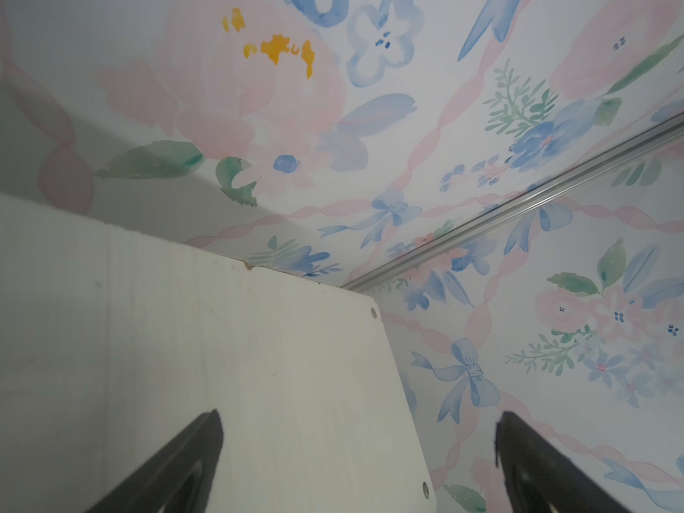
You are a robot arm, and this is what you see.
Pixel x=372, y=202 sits 47.1cm from the camera.
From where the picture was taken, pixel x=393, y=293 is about 76.9cm away.
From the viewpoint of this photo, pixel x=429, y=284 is 72.2cm away.
